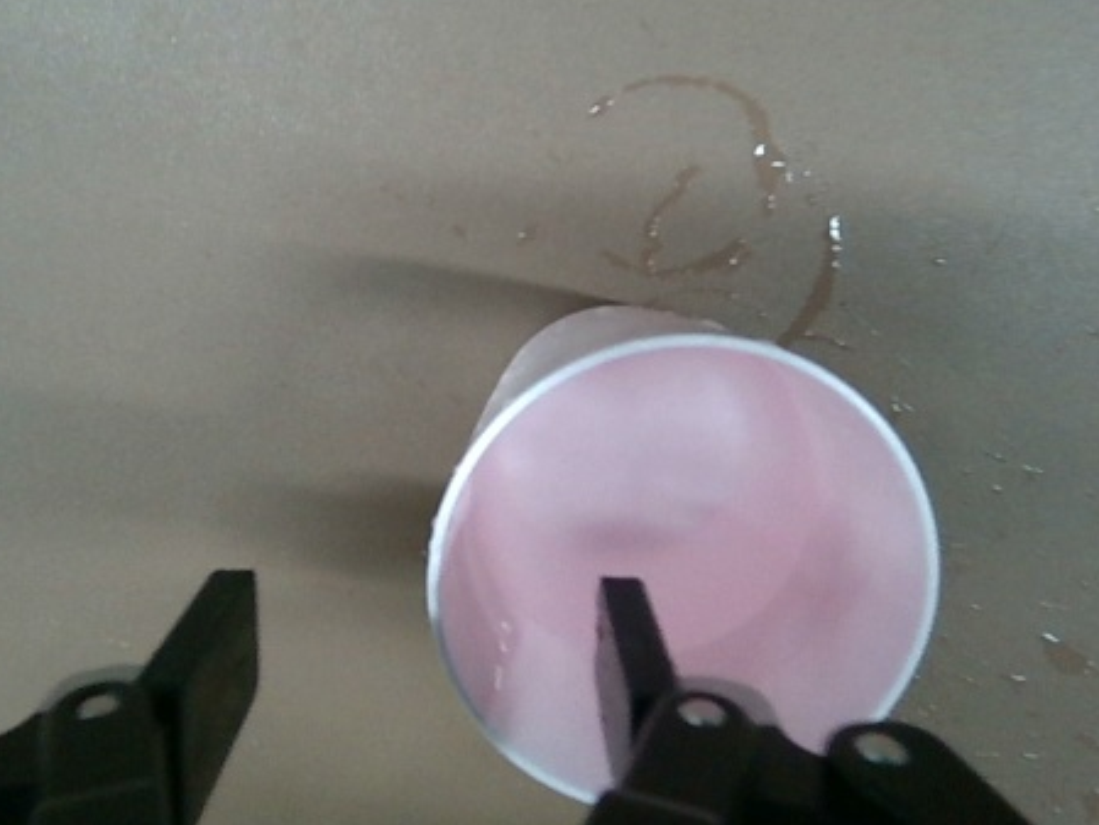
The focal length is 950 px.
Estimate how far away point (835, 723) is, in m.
0.15
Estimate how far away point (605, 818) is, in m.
0.09
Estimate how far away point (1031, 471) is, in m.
0.23
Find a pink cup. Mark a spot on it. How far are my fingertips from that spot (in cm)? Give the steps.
Where the fingertips would meet: pixel (425, 655), depth ≈ 16.4 cm
Pink cup: pixel (669, 451), depth ≈ 21.3 cm
Forward = object depth - fingertip depth = 21.3 - 16.4 = 4.9 cm
Right of the fingertips ≈ 5.2 cm
Down from the fingertips ≈ -2.8 cm
Total distance = √(forward² + right² + down²) = √(4.9² + 5.2² + (-2.8)²) = 7.7 cm
